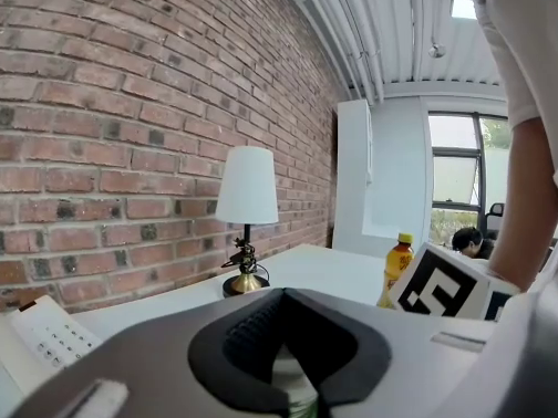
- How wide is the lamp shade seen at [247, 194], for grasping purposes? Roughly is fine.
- 12cm.
